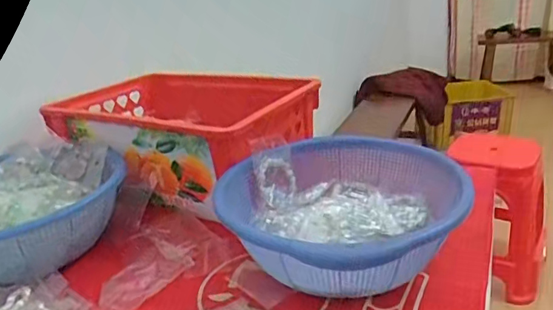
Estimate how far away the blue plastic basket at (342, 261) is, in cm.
51.9
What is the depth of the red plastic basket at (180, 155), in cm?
74.4
